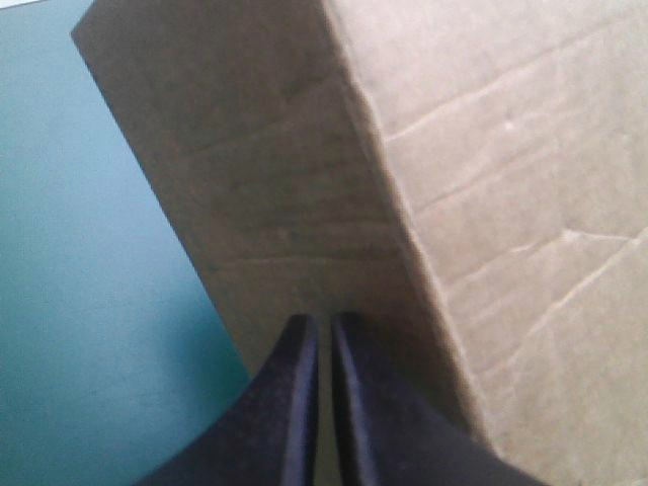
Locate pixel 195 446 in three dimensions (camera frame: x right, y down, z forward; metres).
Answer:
(-0.017, 0.031, 0.068)

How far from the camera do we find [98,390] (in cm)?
34.3

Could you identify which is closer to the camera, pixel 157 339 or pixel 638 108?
pixel 638 108

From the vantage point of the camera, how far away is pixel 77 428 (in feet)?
1.087

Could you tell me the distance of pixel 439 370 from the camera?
10.3cm

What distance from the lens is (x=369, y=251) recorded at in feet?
0.333

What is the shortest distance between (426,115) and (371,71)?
0.047ft

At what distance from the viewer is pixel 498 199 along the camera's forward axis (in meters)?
0.103

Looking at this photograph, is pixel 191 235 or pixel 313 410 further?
pixel 191 235

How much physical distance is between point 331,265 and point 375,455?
0.054 metres

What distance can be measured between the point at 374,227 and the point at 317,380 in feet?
0.115

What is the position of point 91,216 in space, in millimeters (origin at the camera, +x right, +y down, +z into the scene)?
(-172, -1, 379)

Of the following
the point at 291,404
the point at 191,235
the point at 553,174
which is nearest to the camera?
the point at 291,404

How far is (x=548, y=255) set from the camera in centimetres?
11.2

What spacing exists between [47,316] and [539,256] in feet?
1.114

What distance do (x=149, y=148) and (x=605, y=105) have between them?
0.127 meters

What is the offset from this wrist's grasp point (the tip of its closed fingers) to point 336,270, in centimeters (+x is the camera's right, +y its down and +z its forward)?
(0.2, -2.0, -0.7)

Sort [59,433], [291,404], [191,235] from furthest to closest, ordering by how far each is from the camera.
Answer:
[59,433] > [191,235] > [291,404]

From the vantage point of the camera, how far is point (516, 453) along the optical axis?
0.110 m

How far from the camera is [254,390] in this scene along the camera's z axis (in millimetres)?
84

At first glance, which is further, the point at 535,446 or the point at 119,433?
the point at 119,433

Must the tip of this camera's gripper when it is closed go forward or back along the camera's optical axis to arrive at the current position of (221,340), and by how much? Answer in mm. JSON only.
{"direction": "forward", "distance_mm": 259}

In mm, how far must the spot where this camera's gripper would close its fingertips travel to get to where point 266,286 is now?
32

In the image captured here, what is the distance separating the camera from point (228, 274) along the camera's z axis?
16.1cm

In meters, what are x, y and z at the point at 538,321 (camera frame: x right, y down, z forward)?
(0.048, 0.023, 0.111)

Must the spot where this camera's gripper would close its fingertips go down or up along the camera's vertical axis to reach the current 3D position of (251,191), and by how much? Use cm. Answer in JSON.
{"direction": "up", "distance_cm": 3.8}

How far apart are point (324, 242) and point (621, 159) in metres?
0.075
